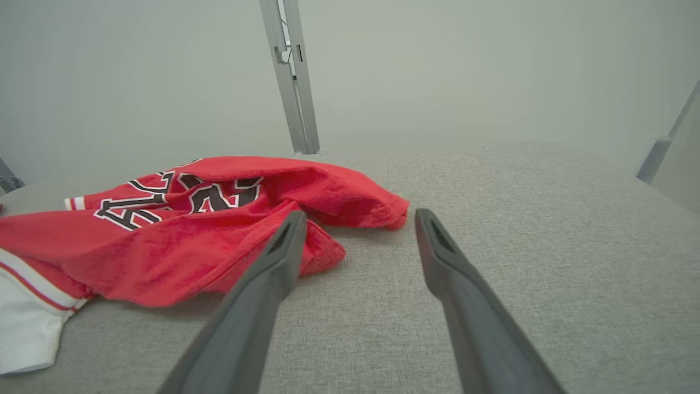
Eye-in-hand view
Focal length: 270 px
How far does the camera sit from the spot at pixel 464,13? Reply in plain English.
Roughly 0.564 m.
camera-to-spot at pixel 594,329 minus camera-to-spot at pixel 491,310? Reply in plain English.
The gap is 0.117 m.
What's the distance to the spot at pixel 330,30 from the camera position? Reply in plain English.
It's about 0.595 m away.
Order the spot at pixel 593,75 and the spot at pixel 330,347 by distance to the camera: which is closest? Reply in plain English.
Pretty sure it's the spot at pixel 330,347.
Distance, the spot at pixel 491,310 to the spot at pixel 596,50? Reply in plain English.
Just about 0.818 m.
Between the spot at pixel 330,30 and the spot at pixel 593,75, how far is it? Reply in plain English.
That's roughly 0.623 m.
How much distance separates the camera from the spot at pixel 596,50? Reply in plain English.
The camera is 0.584 m from the spot at pixel 596,50.
